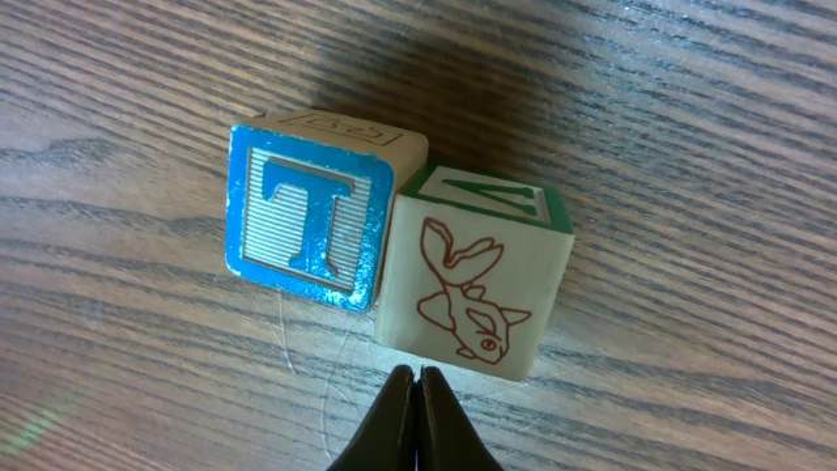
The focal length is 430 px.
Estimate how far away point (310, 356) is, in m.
0.127
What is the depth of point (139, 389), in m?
0.148
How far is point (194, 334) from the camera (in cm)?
13.4
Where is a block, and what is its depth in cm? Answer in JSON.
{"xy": [321, 164], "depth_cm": 7.1}
